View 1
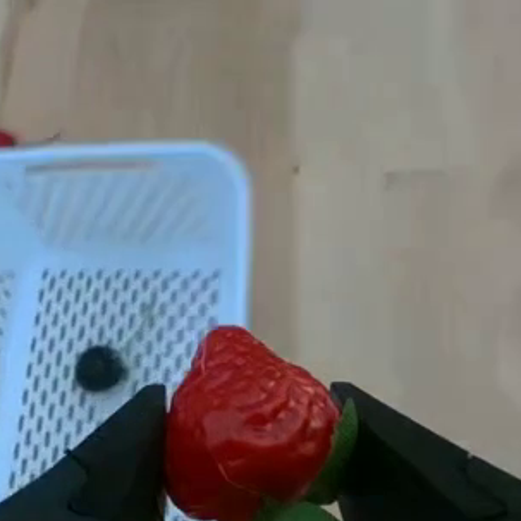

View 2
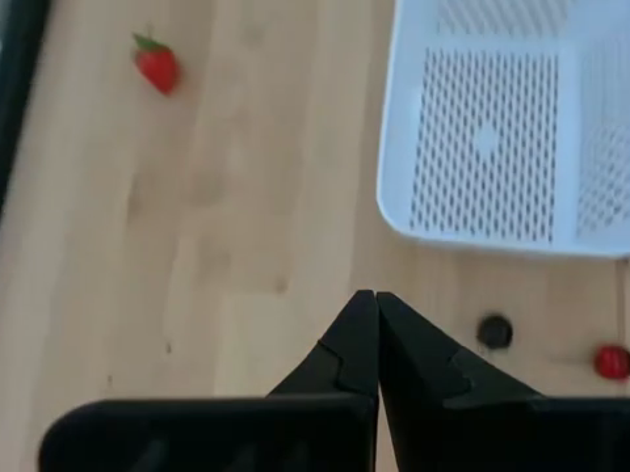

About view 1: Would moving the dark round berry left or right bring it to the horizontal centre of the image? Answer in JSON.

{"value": "right"}

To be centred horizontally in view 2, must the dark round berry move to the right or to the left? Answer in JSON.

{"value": "left"}

